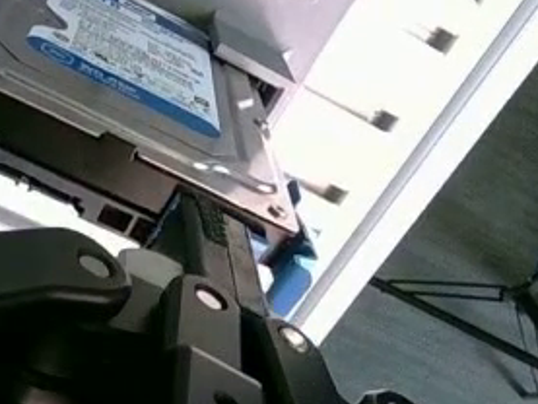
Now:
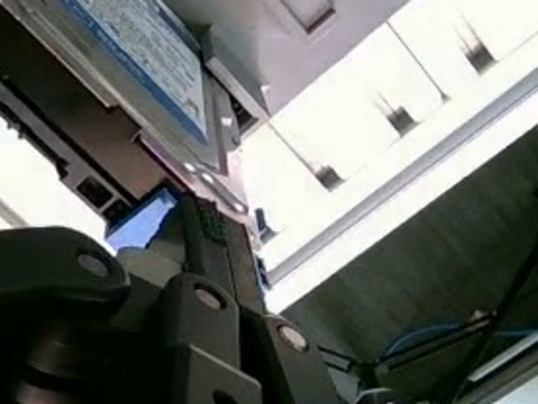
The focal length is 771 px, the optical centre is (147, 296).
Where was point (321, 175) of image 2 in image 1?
[377, 121]
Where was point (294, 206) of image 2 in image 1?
[360, 159]
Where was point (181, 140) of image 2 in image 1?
[187, 142]
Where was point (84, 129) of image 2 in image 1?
[87, 163]
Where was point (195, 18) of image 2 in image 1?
[197, 11]
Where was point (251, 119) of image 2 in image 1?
[277, 91]
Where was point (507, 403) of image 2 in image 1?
out of view
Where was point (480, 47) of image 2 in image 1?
out of view
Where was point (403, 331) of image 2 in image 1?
out of view
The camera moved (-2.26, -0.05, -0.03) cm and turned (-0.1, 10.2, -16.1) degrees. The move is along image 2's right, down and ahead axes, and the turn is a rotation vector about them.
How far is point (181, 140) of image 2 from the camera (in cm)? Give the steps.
Same point in image 1: (187, 142)
Lens distortion: small
Corrected for the turn = (187, 142) rotated by (0.1, -10.2, 16.1) degrees = (93, 138)
Disparity in x = 93 - 181 = -88 px
Pixels from centre = 93 - 147 = -54 px
Depth = (focal length * move right - pixels from centre * move ahead) / disparity = (771 * (-2.26) - (-54) * (-0.03)) / (-88) = (-1742.46 - 1.62) / (-88) = -1744.08 / (-88) = 19.8 cm
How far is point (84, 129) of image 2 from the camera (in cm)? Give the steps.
Same point in image 1: (87, 163)
Lens distortion: small
Corrected for the turn = (87, 163) rotated by (0.1, -10.2, 16.1) degrees = (-12, 127)
Disparity in x = -12 - 84 = -96 px
Pixels from centre = -12 - 147 = -159 px
Depth = (focal length * move right - pixels from centre * move ahead) / disparity = (771 * (-2.26) - (-159) * (-0.03)) / (-96) = (-1742.46 - 4.77) / (-96) = -1747.23 / (-96) = 18.2 cm
